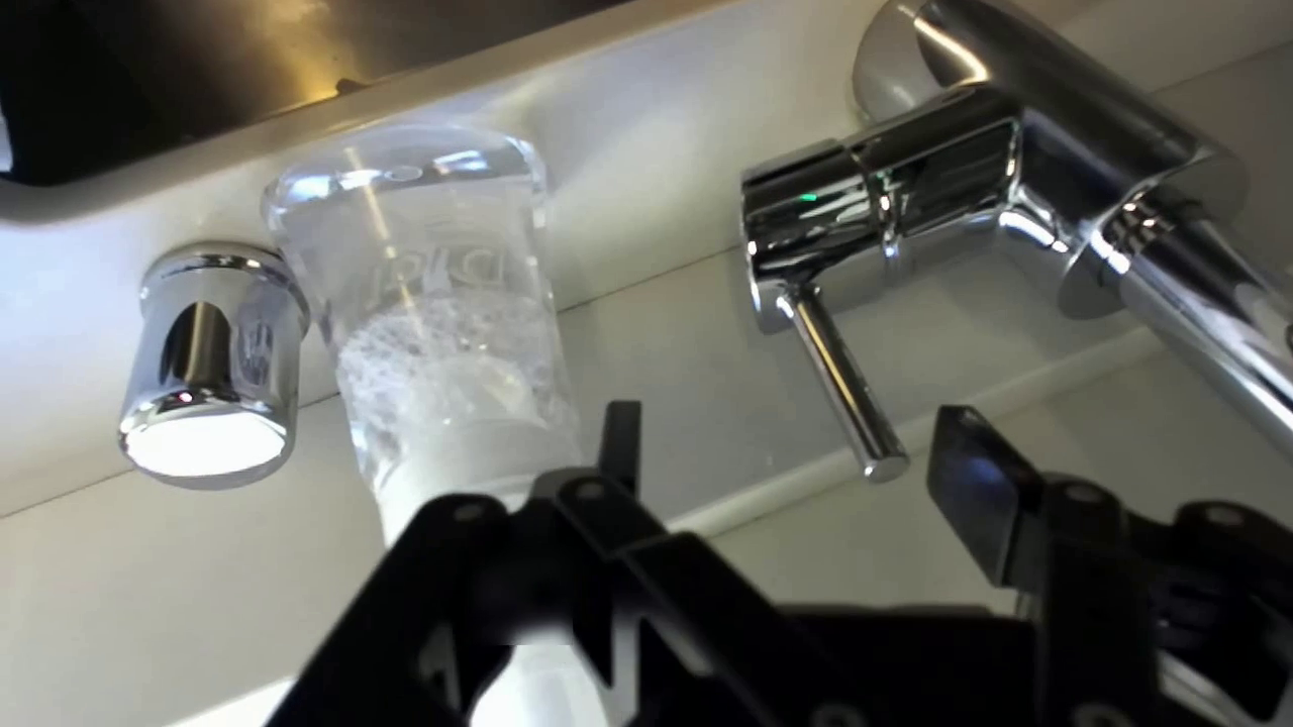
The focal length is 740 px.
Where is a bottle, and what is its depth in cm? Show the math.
Position in the image: (438, 303)
Endpoints: (329, 352), (548, 284)
Apparent size = √((548 - 329)² + (352 - 284)²) = 229 px
Real size ≈ 5.6 cm
Depth = focal length × real size / apparent size = 740 × 5.6 / 229 = 18.1 cm
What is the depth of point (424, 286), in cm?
18.8
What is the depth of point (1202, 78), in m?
0.324
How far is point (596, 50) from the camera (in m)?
0.219
